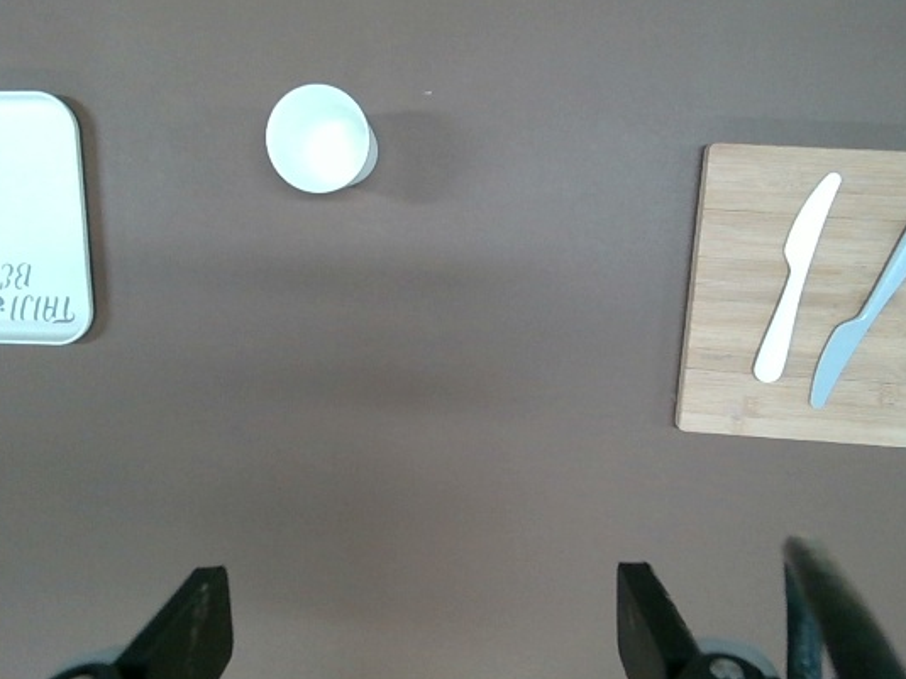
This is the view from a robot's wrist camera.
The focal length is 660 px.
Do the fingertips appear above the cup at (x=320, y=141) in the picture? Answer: no
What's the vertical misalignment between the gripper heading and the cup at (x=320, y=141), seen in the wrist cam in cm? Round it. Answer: 17 up
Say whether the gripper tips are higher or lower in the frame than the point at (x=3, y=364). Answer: lower
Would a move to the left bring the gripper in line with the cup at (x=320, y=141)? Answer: yes
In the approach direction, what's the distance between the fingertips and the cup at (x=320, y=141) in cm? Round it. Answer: 36
